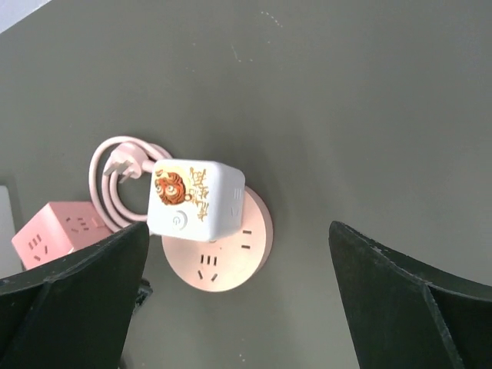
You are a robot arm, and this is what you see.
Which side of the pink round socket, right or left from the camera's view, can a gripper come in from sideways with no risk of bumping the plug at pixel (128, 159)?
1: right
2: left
1
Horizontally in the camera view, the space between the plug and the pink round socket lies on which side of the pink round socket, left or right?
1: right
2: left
2
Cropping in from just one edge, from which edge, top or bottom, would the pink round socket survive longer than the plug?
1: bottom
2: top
2
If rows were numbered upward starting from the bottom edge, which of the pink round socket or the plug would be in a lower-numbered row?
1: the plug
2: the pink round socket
2
